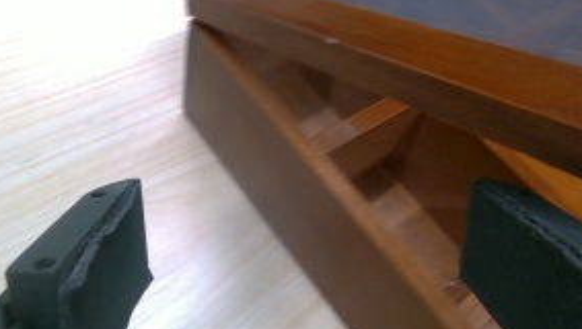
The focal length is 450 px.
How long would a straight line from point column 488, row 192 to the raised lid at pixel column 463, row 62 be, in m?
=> about 0.029 m
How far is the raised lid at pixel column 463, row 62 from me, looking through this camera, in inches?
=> about 3.9 in
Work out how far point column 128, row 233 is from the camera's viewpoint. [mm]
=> about 86 mm
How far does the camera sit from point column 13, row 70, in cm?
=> about 18.8 cm
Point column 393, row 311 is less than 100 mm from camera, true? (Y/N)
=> N
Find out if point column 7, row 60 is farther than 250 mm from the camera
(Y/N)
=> N
